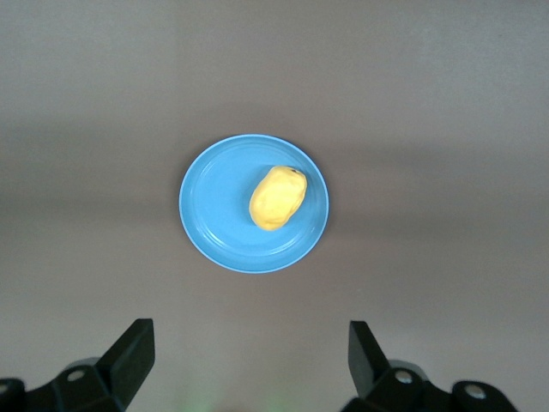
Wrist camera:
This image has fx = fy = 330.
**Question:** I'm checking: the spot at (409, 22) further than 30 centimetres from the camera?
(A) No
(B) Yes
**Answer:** B

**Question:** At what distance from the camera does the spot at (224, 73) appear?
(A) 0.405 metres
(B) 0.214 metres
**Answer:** A

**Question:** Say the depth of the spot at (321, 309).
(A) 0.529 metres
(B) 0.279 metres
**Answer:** A

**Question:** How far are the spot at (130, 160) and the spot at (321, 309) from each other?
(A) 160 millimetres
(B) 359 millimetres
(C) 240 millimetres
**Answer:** B

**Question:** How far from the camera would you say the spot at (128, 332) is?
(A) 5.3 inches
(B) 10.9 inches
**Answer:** A

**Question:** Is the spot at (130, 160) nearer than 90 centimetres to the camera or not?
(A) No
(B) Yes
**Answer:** B

